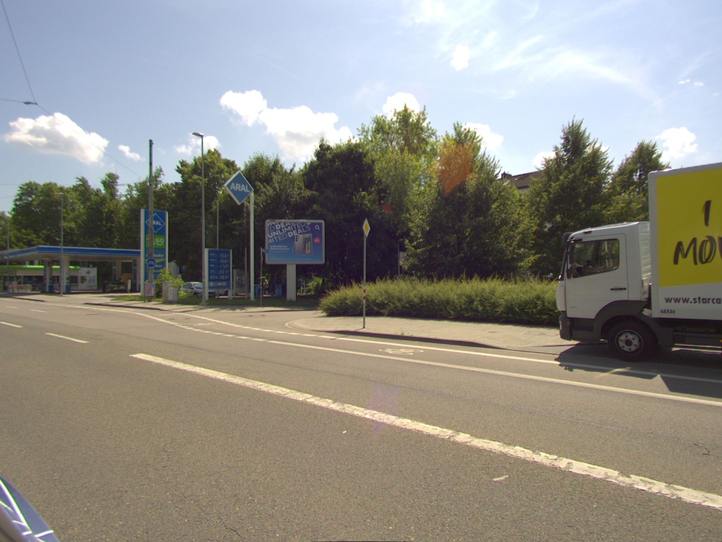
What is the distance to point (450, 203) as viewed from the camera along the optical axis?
20.8m

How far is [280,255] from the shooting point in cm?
2956

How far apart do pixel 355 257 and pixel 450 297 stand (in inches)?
830

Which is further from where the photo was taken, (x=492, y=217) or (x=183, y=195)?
(x=183, y=195)

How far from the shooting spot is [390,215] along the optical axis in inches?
1287

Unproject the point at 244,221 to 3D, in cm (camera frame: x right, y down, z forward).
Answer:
(-920, -378, 3570)

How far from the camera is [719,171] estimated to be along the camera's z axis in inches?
286

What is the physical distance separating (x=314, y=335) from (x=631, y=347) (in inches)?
309

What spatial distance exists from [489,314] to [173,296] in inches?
850

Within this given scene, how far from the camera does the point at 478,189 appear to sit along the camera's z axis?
20.5m

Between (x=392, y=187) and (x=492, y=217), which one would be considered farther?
(x=392, y=187)

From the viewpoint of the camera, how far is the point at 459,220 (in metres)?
21.0

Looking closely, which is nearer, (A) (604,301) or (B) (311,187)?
(A) (604,301)

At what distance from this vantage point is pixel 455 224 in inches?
810

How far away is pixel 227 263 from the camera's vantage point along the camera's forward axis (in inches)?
1197

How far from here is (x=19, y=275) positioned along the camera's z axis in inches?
2861

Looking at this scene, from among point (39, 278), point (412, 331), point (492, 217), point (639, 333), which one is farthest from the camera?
point (39, 278)

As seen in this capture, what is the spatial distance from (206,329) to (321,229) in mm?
15900

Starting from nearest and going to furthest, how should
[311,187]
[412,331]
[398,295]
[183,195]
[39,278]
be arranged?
[412,331]
[398,295]
[311,187]
[183,195]
[39,278]

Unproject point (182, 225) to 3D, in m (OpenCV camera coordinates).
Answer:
(-18.55, -4.65, 47.15)

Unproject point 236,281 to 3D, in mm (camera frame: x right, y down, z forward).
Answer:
(-9930, 783, 35920)

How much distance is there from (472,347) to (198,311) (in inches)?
744

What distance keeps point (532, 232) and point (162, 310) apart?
20281 millimetres
